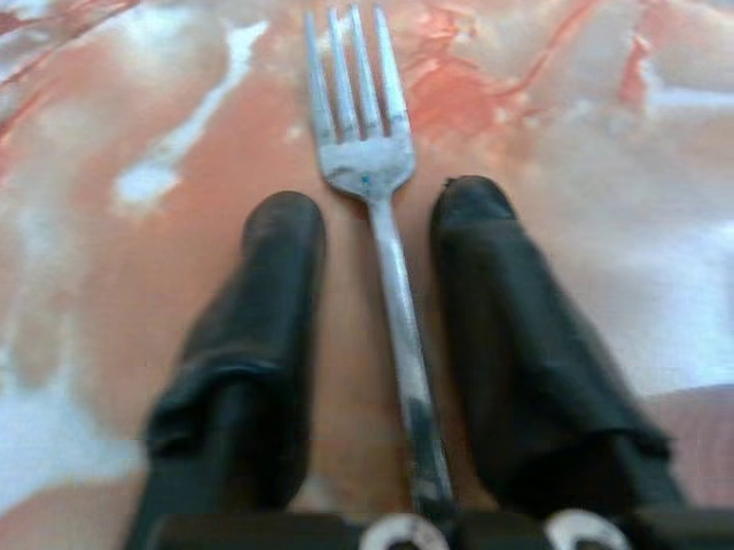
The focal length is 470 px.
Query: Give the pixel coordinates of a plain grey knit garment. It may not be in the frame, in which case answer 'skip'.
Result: skip
